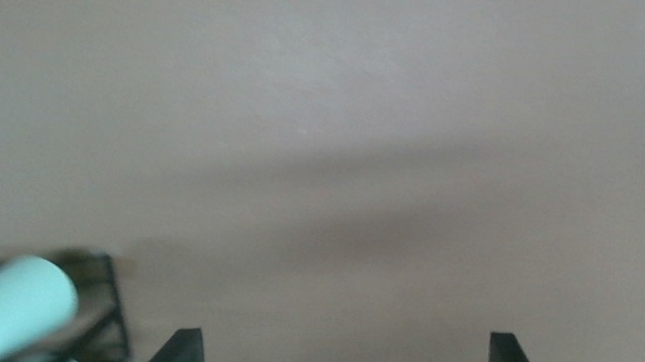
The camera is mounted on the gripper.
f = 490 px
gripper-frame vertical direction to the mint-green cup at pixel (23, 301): down
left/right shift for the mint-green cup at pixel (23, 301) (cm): left 30.5
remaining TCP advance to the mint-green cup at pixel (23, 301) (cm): 25.5
